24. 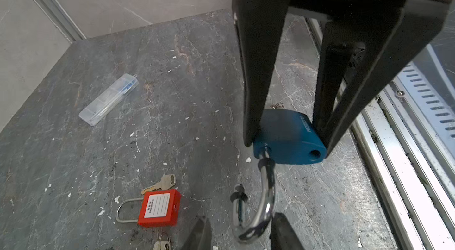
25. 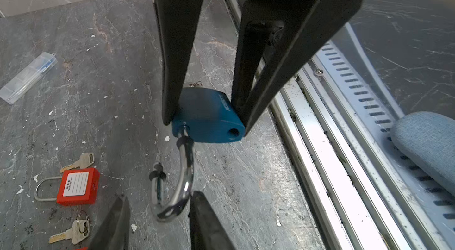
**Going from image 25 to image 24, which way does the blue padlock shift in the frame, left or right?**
right

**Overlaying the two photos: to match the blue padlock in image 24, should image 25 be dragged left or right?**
right

